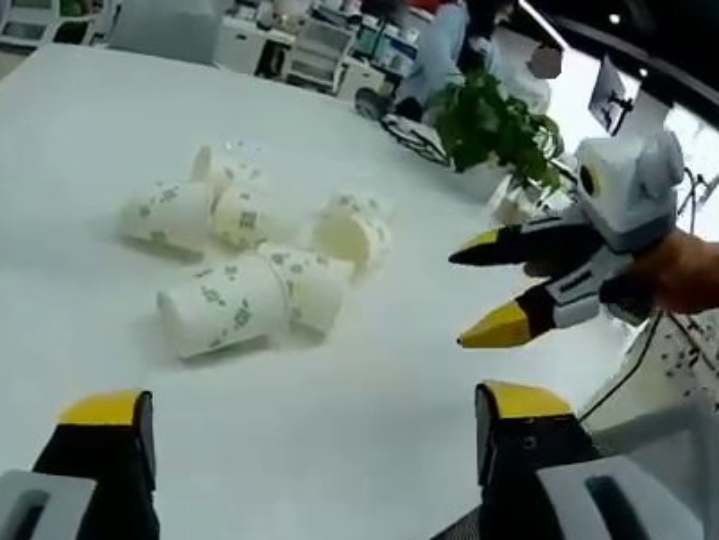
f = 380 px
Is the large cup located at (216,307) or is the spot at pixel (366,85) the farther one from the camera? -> Of the large cup located at (216,307) and the spot at pixel (366,85), the camera is farther from the spot at pixel (366,85).
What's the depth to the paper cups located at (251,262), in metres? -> The z-distance from the camera to the paper cups located at (251,262) is 0.279 meters.
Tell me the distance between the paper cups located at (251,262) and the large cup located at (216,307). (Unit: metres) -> The segment joining the paper cups located at (251,262) and the large cup located at (216,307) has a length of 0.047 meters.
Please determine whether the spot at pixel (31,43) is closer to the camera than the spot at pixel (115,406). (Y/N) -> N.
